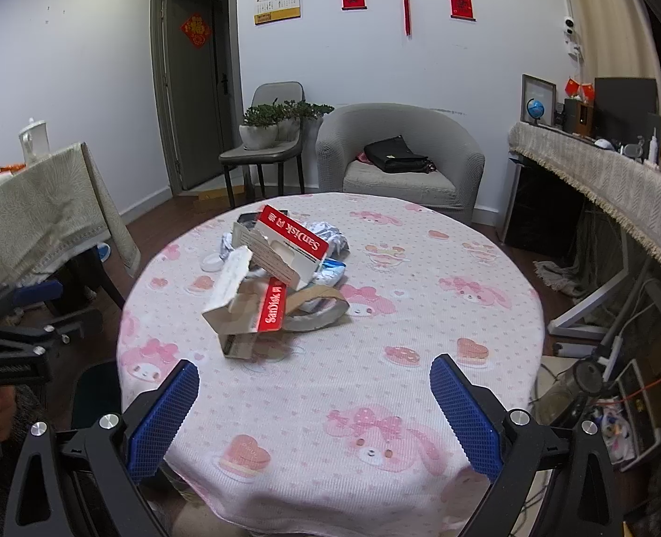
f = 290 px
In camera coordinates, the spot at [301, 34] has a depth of 131.5 centimeters.
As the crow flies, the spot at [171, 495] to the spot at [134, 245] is 69.5 centimeters.
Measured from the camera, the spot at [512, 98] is 118.7 centimeters away.
